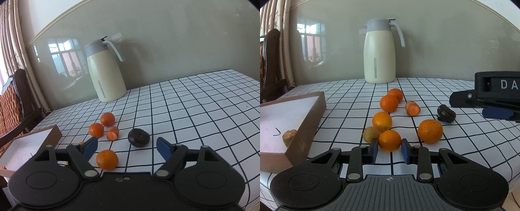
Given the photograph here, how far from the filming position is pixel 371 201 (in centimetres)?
4.3

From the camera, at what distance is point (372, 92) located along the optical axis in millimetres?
398

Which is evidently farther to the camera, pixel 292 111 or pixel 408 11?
pixel 408 11

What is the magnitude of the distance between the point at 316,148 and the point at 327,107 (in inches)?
6.15

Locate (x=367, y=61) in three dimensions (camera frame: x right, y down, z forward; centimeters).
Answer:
(-8.7, -19.9, 44.2)

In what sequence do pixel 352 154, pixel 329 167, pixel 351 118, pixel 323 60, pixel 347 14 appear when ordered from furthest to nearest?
pixel 323 60
pixel 347 14
pixel 351 118
pixel 352 154
pixel 329 167

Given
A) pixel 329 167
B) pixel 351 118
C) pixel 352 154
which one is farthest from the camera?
pixel 351 118

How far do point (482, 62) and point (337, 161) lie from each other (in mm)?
855

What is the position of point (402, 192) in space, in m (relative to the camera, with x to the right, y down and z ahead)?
(0.006, 0.039, 0.049)

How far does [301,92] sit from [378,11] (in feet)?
1.734

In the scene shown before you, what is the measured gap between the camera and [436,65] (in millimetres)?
574

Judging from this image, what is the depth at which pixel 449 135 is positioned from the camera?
195mm

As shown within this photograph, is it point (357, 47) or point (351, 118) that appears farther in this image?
point (357, 47)

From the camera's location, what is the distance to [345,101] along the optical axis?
13.16 inches

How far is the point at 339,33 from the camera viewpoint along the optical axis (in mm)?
484

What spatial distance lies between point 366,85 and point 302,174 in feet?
1.415

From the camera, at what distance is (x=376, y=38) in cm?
39.8

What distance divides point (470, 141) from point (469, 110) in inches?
5.21

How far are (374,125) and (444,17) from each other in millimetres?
658

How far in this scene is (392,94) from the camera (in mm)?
297

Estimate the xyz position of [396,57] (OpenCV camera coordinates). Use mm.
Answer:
(30, -267, 552)

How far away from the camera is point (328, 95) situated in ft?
1.234

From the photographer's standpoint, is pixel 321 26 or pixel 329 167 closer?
pixel 329 167
